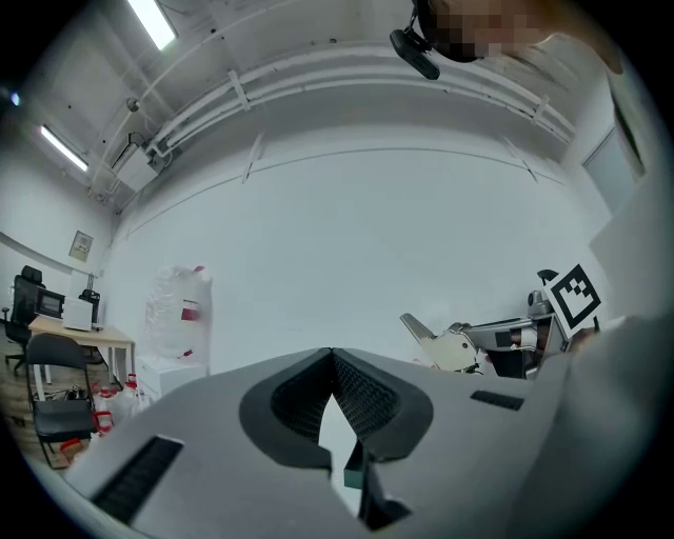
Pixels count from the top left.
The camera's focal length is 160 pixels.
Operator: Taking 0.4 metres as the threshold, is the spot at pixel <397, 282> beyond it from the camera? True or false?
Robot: True
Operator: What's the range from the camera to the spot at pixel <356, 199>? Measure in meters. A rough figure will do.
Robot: The camera sees the spot at pixel <356, 199> at a depth of 0.83 metres.
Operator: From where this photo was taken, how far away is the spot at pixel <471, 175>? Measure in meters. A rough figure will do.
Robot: The estimated depth of the spot at pixel <471, 175> from the camera is 0.80 metres.
